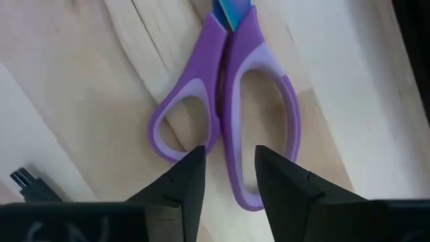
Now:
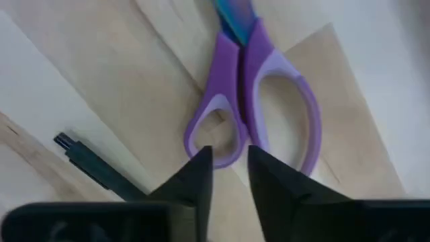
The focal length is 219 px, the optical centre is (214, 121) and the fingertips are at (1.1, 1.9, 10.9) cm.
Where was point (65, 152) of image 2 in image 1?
[21, 190]
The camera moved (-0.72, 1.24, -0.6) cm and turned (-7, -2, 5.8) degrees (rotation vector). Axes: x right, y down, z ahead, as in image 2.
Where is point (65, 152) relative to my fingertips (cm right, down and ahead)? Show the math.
Match in image 1: (21, 190)
Lens distortion: small
Without the rotation = (21, 190) rotated by (7, 2, -5.8) degrees = (46, 177)
Shift in y = 177 - 152 = 25 px
Pixels from centre = 177 - 121 = 56 px
Depth = (focal length * move down - pixels from centre * move ahead) / shift = (219 * 1.24 - 56 * (-0.6)) / 25 = (271.56 - (-33.6)) / 25 = 305.16 / 25 = 12.2 cm
Right of the camera = (x - centre x) * depth / focal length = (65 - 214) * 12.2 / 219 = -8.3 cm
Down from the camera = (y - centre y) * depth / focal length = (152 - 121) * 12.2 / 219 = 1.7 cm
Offset = (right, down, depth) - fingertips = (-8.3, 1.7, 12.2) - (1.1, 1.9, 10.9) = (-9.4, -0.2, 1.3) cm
Between the fingers? no
